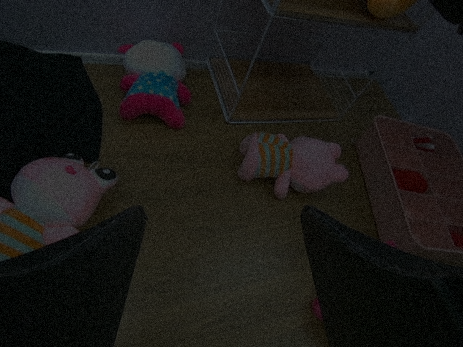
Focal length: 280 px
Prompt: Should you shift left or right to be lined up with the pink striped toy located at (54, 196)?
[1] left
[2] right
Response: [1]

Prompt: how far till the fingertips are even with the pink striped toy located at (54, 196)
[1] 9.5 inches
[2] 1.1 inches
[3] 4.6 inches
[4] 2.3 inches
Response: [3]

